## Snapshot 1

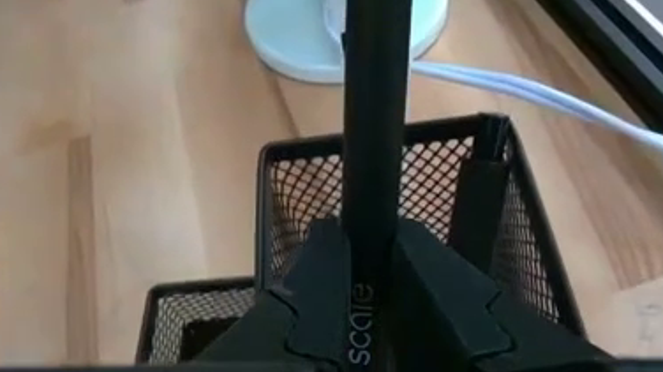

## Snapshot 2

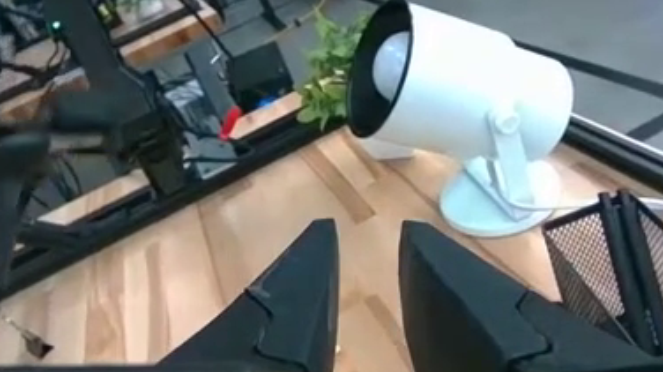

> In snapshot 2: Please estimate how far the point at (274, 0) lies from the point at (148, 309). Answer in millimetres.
4696
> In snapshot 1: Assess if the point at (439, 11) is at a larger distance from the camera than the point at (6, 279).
Yes
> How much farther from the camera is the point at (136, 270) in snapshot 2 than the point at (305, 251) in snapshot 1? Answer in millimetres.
545
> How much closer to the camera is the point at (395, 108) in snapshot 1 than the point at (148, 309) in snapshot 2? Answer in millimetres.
479
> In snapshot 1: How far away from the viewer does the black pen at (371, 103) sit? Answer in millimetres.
89
